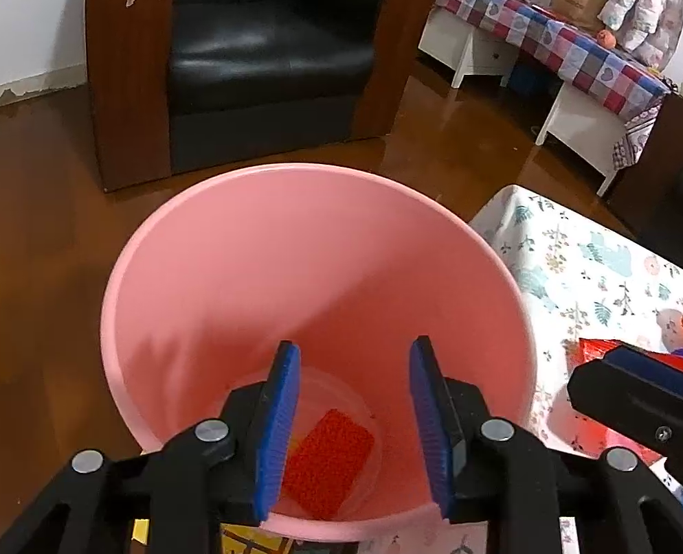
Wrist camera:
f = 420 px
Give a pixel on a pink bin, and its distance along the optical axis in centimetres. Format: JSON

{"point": [312, 271], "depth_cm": 32}

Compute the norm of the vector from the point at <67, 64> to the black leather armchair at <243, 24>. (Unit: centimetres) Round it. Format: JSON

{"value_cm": 79}

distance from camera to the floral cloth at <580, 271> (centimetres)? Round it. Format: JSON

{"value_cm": 32}

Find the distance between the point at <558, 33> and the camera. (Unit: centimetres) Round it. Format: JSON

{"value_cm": 127}

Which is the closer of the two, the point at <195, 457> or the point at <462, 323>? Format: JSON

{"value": "point at <195, 457>"}

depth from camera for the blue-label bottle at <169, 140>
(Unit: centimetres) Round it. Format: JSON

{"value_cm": null}

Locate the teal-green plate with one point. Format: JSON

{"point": null}

